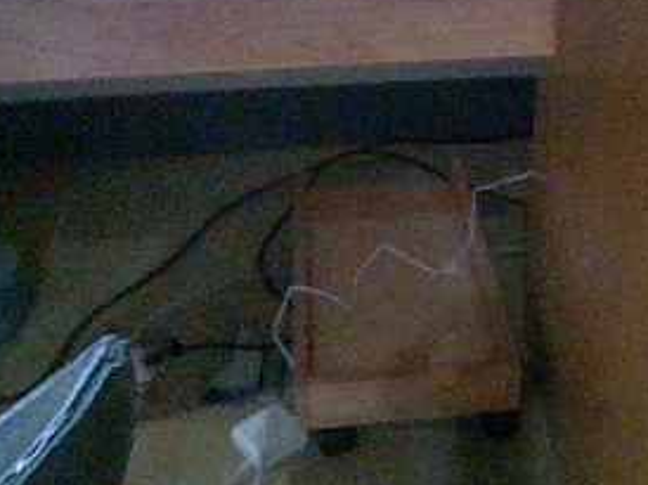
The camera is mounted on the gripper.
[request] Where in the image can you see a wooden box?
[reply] x=396, y=308
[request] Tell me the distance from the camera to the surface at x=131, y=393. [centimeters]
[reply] 10.7 cm
